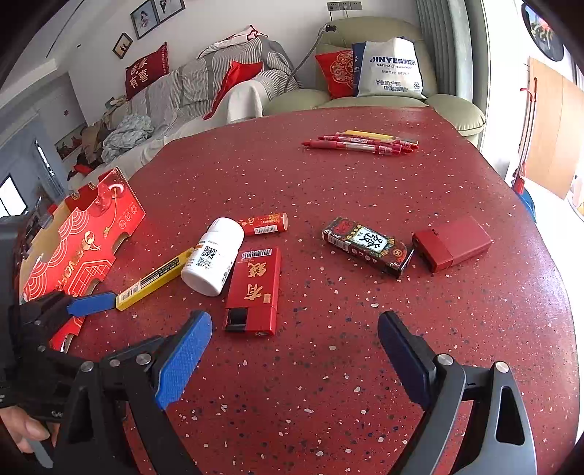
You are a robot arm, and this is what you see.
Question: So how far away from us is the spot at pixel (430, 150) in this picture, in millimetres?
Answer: About 250 mm

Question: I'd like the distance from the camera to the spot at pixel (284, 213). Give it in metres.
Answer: About 0.196 m

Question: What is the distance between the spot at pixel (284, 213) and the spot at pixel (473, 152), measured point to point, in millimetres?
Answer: About 303 mm

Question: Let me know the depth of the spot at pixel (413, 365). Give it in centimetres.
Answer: About 6.9 cm

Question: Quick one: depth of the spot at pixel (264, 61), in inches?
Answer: About 45.4 in

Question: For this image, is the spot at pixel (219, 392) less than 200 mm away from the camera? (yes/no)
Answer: Yes

